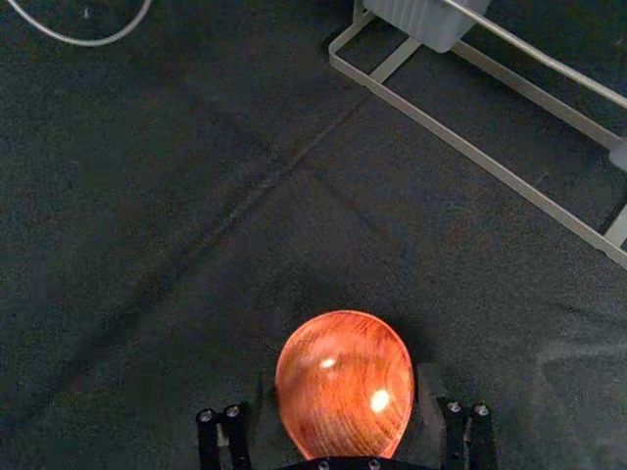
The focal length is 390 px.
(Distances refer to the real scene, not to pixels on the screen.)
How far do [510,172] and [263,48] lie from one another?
0.18m

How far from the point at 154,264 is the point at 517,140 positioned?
22.8 cm

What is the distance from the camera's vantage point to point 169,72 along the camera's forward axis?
0.26m

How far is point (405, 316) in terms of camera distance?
0.20m

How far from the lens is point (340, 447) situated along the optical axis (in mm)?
166

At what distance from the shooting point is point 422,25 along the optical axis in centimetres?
19.8

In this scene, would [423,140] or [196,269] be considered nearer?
[196,269]

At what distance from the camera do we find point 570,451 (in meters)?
0.18

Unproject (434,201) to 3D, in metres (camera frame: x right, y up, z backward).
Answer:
(0.070, 0.020, -0.223)

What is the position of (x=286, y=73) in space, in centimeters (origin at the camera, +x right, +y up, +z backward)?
(-1.7, 10.8, -25.6)

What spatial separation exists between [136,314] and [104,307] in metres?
0.02

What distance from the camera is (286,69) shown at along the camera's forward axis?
10.11 inches

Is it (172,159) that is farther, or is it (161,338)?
(172,159)

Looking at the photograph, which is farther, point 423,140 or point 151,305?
point 423,140

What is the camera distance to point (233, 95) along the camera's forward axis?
0.825 ft

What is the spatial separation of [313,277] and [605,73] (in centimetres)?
23.5

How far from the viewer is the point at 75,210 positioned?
0.23 metres

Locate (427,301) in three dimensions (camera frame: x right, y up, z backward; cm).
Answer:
(6.1, -3.5, -20.6)

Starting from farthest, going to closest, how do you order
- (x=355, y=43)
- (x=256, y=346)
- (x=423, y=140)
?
(x=355, y=43)
(x=423, y=140)
(x=256, y=346)

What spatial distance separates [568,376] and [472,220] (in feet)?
0.30

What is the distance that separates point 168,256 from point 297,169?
90 millimetres

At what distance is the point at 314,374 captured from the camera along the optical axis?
0.17m

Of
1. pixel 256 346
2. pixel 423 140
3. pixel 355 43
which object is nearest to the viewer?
pixel 256 346
